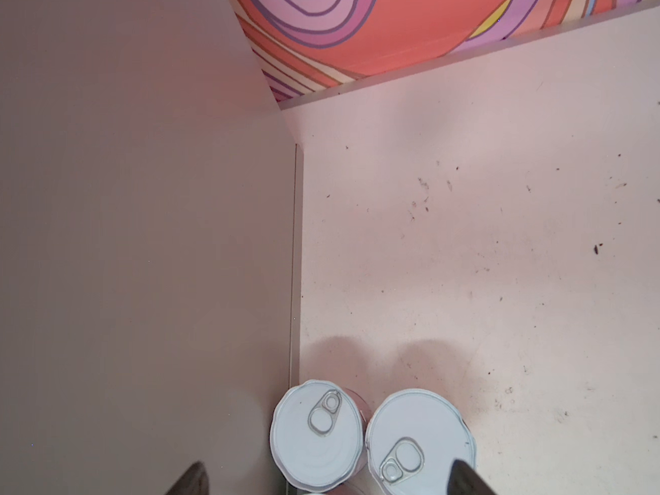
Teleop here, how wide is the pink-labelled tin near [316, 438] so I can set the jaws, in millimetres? 74
